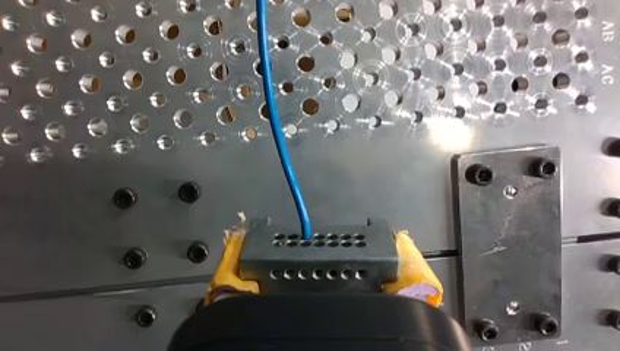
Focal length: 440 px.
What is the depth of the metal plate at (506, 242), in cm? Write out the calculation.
Physical span ≈ 5.1 cm
Edges: (457, 247), (560, 244)
Apparent span = √((560 − 457)² + (247 − 244)²) = 103 px
Distance from the camera = focal length × physical span / apparent span = 440 × 5.1 / 103 = 21.8 cm
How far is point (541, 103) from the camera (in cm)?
21.2
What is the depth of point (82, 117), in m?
0.21
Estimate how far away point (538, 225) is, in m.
0.22
